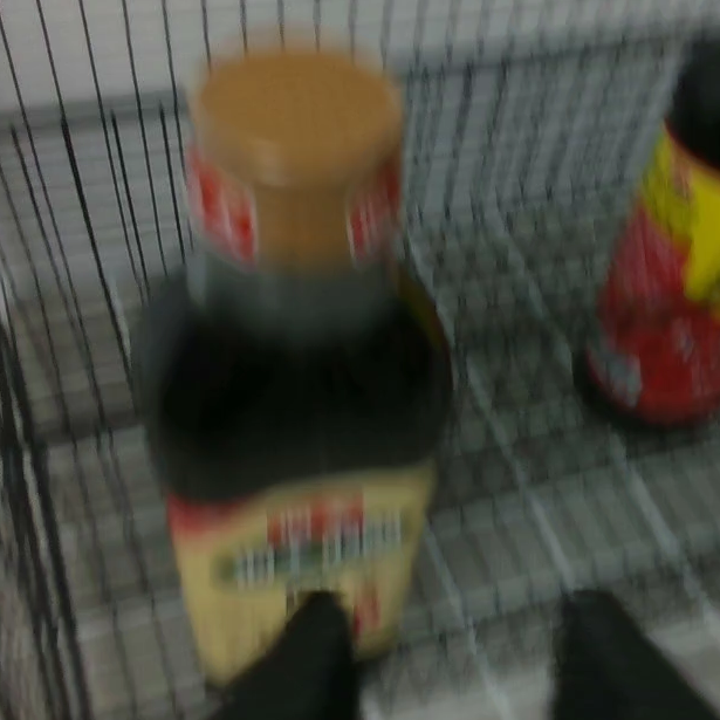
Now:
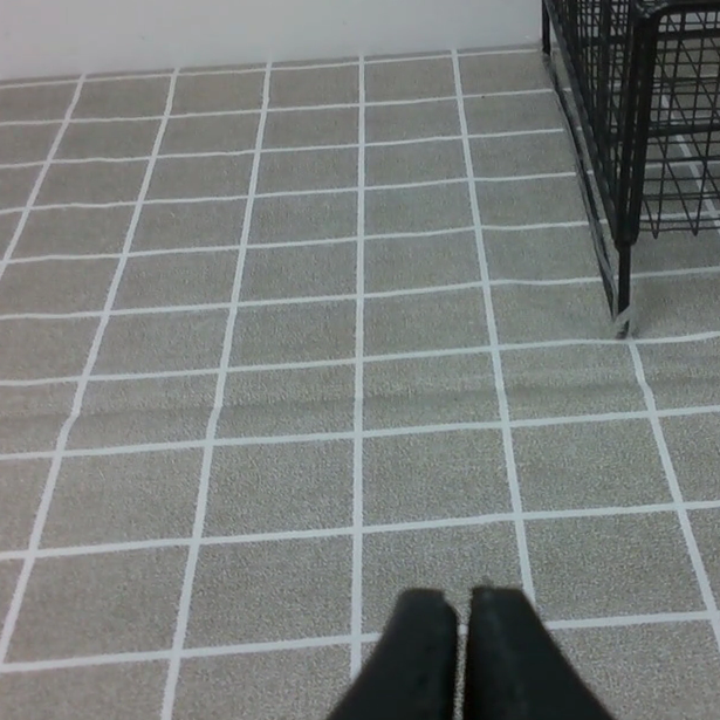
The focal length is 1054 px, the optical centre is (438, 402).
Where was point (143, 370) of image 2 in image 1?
out of view
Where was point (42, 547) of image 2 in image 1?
out of view
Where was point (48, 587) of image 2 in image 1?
out of view
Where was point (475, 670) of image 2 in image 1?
on the gripper
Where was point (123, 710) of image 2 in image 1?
out of view
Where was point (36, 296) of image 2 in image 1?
out of view
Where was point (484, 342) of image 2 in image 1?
out of view
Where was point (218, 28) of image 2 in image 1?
out of view
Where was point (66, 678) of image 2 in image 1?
out of view
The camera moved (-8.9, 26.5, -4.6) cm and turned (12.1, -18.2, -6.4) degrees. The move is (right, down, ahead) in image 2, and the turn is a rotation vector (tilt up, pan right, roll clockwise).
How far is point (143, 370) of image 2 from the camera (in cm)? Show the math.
Match in image 1: out of view, so can't triangulate
Estimated depth ≈ 37.8 cm
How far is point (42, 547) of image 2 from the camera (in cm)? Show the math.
Match in image 1: out of view, so can't triangulate
Estimated depth ≈ 31.8 cm
